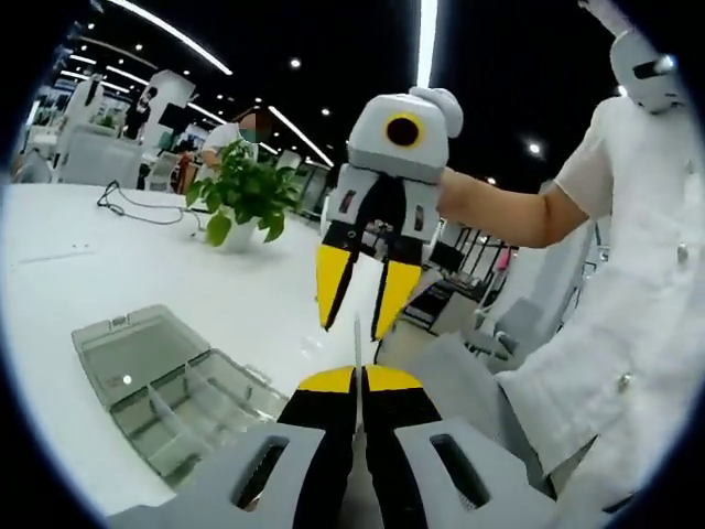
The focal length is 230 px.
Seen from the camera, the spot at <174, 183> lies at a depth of 2934 millimeters.
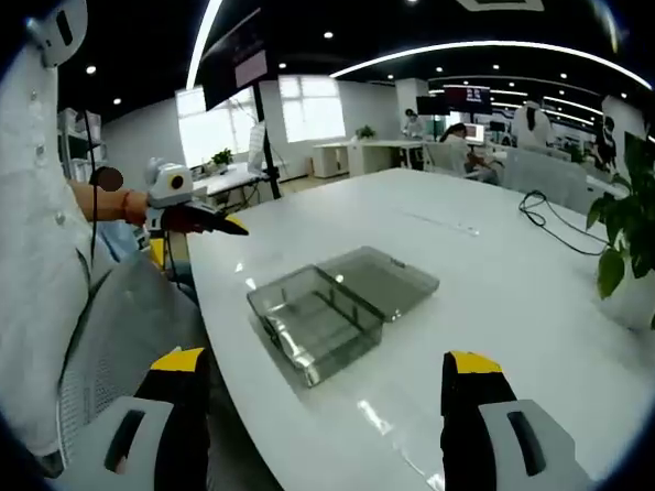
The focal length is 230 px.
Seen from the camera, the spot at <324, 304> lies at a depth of 348 millimeters.
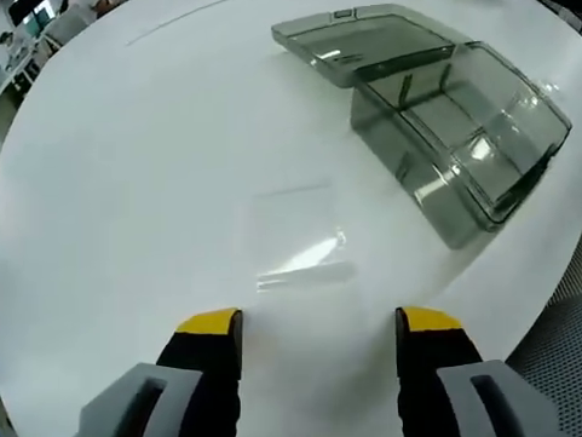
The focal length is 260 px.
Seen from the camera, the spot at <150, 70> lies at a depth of 236 millimeters.
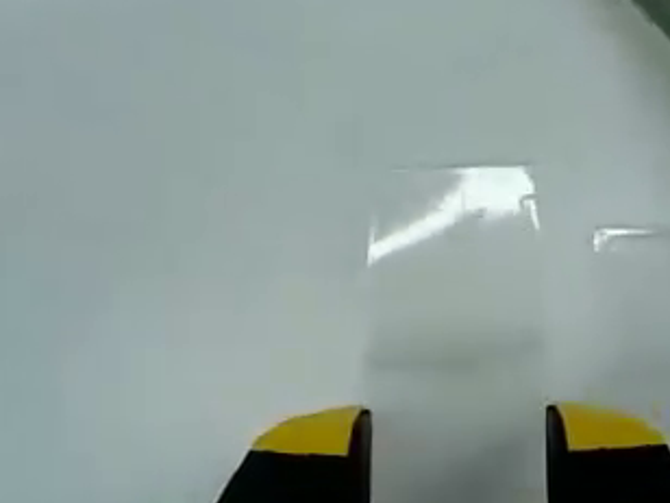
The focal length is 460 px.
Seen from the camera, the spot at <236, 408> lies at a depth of 142 millimeters.
